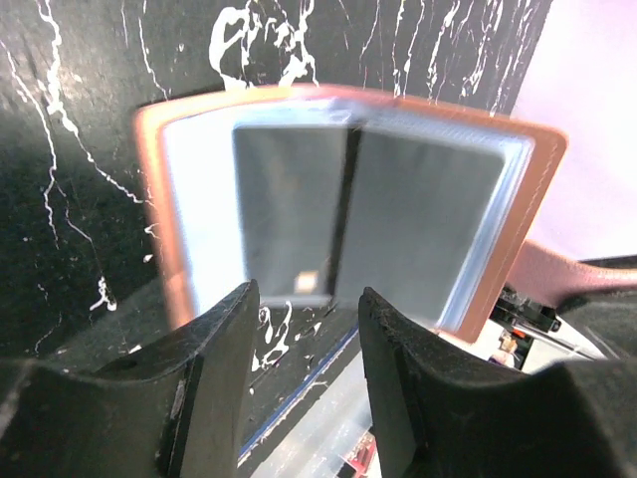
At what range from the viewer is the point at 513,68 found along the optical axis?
0.463 meters

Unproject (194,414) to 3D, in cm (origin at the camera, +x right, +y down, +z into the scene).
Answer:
(-2.1, 3.1, 7.0)

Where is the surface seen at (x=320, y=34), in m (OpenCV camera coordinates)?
(0.004, -0.089, 0.167)

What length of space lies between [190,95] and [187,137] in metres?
0.014

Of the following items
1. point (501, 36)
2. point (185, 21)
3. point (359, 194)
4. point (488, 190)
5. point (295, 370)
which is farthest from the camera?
point (501, 36)

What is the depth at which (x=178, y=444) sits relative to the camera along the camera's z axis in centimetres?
6.3

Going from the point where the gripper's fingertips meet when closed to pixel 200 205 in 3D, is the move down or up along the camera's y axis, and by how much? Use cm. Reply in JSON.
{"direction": "up", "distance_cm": 3.3}

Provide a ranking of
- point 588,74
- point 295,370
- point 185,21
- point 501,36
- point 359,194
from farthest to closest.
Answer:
1. point 588,74
2. point 501,36
3. point 295,370
4. point 359,194
5. point 185,21

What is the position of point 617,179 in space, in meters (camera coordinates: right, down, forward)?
(0.453, -0.092, 0.570)

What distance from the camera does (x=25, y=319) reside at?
11.5cm

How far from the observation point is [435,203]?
154mm

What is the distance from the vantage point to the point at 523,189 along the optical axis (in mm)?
137

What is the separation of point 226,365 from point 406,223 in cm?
9.9

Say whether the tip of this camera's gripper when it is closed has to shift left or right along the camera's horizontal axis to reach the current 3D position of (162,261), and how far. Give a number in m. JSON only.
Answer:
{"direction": "left", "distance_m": 0.055}

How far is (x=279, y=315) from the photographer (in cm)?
24.7

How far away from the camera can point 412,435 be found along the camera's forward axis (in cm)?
6.5

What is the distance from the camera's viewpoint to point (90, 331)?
136mm

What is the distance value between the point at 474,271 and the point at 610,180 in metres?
0.577

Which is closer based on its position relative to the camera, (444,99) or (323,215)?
(323,215)

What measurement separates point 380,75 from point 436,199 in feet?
0.342

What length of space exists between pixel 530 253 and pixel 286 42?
0.121 meters

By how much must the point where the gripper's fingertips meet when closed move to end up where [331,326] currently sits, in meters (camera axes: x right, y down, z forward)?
(0.020, 0.054, 0.188)

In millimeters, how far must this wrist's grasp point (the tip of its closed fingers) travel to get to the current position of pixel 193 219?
51

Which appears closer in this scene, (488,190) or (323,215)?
(488,190)

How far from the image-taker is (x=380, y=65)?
0.217 meters

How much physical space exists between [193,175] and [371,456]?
78.2cm

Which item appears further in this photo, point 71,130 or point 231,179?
point 231,179
